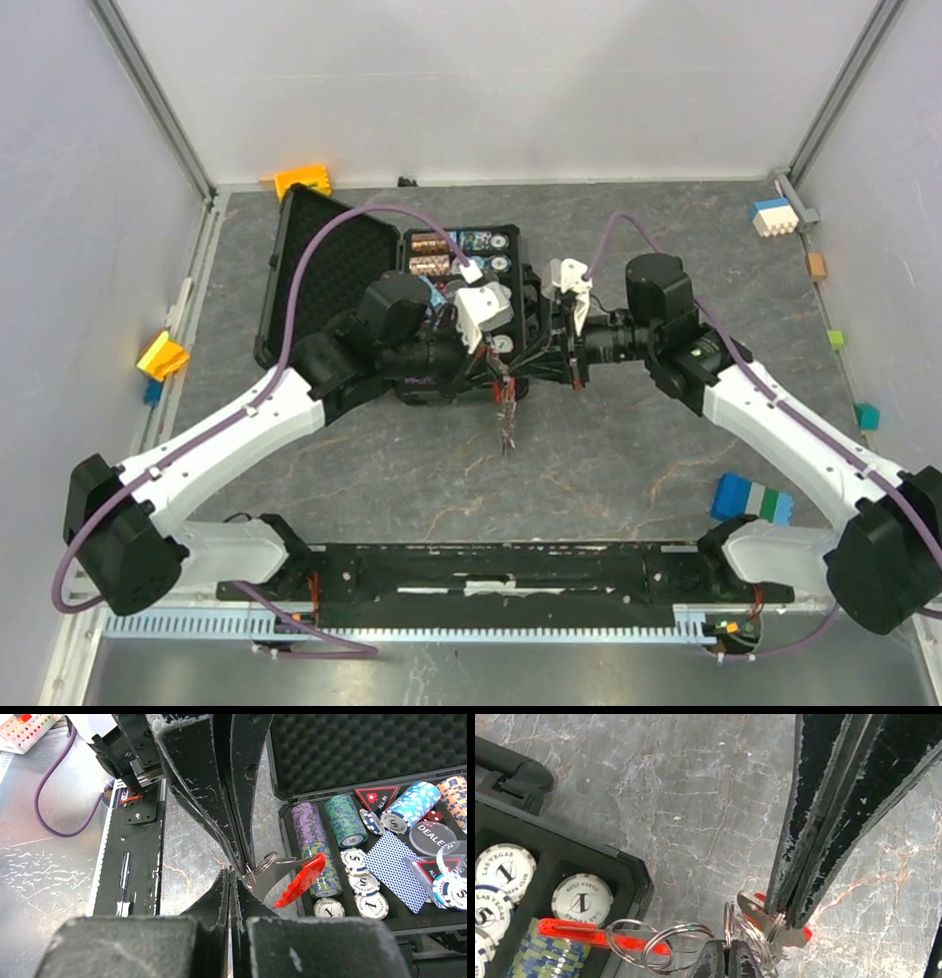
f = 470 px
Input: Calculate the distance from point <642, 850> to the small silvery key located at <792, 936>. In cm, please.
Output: 24.9 cm.
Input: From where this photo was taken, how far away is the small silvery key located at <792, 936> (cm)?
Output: 12.4 cm.
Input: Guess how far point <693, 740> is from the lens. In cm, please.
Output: 38.9 cm.
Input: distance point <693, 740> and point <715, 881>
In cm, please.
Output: 11.7 cm.
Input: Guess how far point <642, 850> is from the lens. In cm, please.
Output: 36.1 cm.
